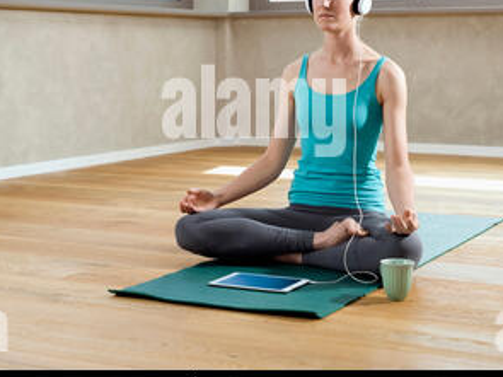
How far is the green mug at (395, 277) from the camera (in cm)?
209.6
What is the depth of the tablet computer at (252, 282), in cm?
219.3
